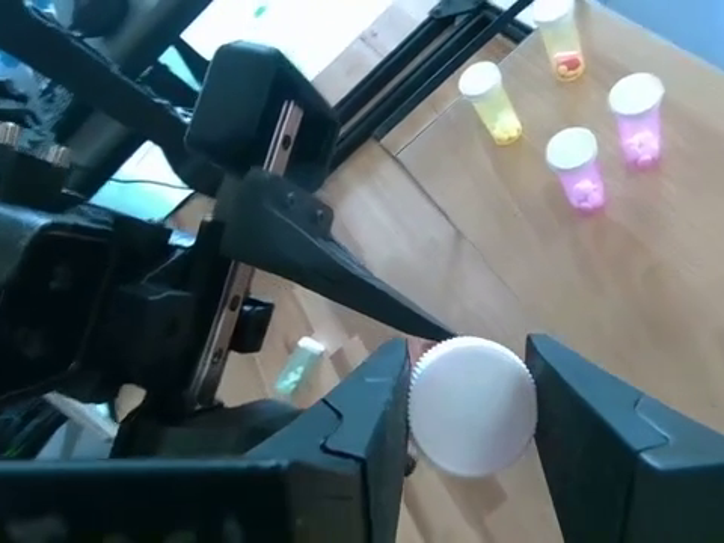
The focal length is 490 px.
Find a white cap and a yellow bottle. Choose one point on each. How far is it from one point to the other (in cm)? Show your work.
White cap: at (471, 385), depth: about 9.5 cm
Yellow bottle: at (481, 82), depth: about 31.5 cm
Difference across the image: about 14.7 cm
Depth difference = 31.5 - 9.5 = 22.0 cm
Total distance = sqrt(difference across the image^2 + depth difference^2) = sqrt(14.7^2 + 22.0^2) = 26.5 cm
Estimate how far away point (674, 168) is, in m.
0.303
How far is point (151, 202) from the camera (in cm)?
81.4
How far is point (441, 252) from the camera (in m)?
0.534
